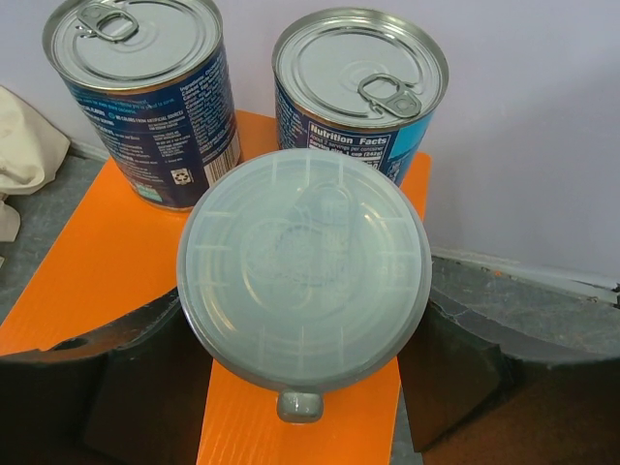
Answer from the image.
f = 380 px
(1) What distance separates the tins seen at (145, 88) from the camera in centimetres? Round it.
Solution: 17 centimetres
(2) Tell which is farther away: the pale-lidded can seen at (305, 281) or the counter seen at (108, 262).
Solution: The counter
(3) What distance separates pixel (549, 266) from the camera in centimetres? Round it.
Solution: 62 centimetres
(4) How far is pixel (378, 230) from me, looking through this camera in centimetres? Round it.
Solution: 10 centimetres
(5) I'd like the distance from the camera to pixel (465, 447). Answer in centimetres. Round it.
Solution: 8 centimetres
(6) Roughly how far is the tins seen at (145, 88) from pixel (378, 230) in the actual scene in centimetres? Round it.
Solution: 13 centimetres
